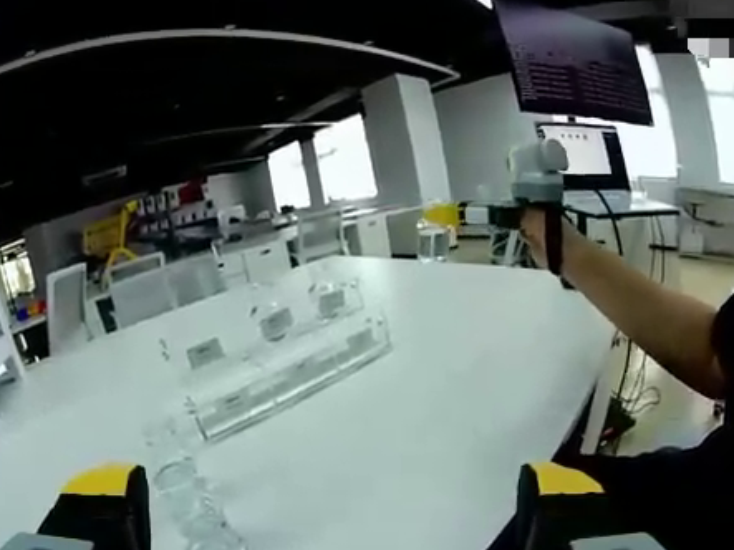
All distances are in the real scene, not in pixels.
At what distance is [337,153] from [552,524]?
19.322 feet

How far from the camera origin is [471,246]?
4911mm

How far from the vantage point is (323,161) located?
567.5 cm

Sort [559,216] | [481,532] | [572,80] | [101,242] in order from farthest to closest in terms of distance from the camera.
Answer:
1. [101,242]
2. [572,80]
3. [559,216]
4. [481,532]

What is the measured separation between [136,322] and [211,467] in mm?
980

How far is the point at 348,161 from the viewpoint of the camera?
5477 millimetres

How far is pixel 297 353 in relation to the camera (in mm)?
490

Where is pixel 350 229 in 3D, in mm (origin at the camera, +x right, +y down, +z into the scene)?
(-156, -440, 3373)

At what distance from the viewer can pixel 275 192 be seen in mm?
5925

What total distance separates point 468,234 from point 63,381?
218.26 inches

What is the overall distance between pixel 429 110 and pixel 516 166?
4813 millimetres

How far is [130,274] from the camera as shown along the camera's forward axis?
6.372 feet

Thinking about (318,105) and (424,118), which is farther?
(318,105)

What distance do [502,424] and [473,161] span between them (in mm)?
5511

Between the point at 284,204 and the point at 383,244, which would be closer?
the point at 383,244

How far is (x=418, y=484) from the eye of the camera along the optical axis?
289 mm

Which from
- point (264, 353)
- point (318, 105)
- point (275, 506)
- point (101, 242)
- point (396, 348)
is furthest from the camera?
point (318, 105)

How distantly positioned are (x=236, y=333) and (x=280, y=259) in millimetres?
2438

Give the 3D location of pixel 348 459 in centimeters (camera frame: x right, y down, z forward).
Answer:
(-1.6, 19.7, 33.8)

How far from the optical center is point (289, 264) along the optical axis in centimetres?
288.4

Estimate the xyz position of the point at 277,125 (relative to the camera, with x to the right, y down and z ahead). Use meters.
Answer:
(-1.426, -2.517, 5.327)

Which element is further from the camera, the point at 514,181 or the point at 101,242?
the point at 101,242

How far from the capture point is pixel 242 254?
2623 mm
